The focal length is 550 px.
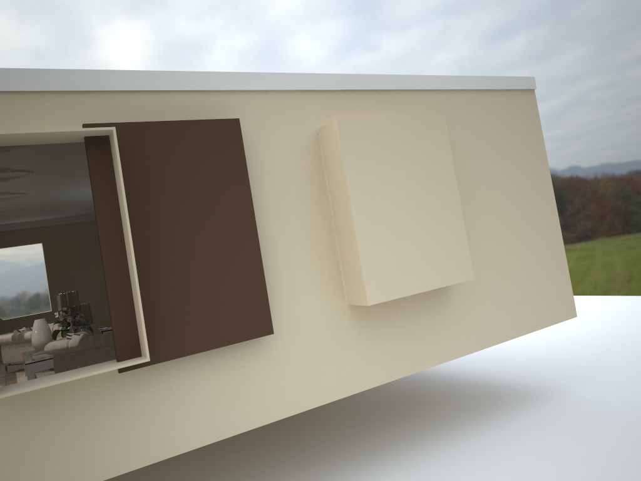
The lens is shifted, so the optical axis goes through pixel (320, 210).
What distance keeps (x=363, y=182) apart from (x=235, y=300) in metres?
1.25

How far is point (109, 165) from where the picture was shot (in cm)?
332

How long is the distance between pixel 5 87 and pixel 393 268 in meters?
2.75

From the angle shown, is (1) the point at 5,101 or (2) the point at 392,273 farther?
(2) the point at 392,273

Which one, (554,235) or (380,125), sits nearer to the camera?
(380,125)

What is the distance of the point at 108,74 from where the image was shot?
3492 millimetres

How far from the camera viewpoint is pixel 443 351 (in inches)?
179

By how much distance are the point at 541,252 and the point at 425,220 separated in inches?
66.4

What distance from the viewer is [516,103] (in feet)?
17.7

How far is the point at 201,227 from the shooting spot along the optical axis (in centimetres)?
355

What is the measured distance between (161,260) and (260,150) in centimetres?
108

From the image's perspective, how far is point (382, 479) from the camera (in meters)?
4.23

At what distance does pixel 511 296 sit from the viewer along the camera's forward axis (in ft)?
16.5

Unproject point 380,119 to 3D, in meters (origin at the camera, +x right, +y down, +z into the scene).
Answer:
(0.46, -0.69, 4.19)

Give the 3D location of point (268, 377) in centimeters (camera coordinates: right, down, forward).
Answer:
(-35, 114, 378)

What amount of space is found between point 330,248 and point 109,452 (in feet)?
6.39

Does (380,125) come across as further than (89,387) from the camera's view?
Yes

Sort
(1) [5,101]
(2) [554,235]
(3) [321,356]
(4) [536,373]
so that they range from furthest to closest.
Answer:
(4) [536,373] → (2) [554,235] → (3) [321,356] → (1) [5,101]

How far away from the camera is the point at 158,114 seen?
11.9 feet

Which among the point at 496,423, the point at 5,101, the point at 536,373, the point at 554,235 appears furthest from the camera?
the point at 536,373

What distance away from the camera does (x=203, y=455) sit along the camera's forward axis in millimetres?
5406

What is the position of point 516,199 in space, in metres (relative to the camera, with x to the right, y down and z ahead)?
(1.85, -0.11, 5.22)

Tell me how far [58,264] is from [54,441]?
8592 millimetres
